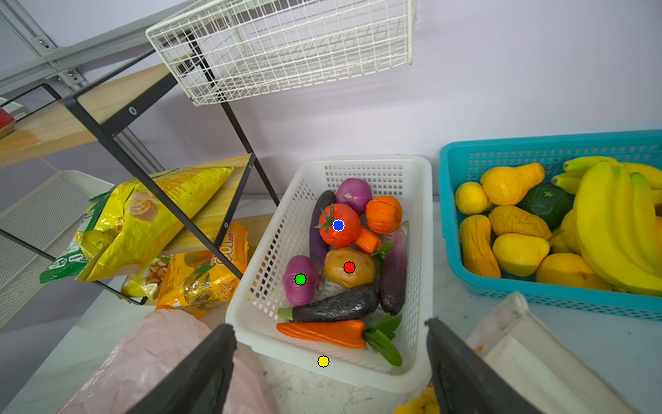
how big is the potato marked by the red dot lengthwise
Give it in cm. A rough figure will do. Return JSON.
{"result_cm": 9}

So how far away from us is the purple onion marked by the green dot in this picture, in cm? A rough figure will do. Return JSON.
{"result_cm": 37}

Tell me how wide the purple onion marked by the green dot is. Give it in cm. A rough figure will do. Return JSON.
{"result_cm": 5}

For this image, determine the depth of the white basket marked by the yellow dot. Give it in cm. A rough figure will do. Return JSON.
{"result_cm": 26}

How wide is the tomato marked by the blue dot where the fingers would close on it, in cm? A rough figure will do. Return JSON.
{"result_cm": 7}

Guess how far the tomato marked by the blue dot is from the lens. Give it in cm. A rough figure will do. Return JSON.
{"result_cm": 39}

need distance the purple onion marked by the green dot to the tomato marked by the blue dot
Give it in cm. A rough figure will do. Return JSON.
{"result_cm": 10}

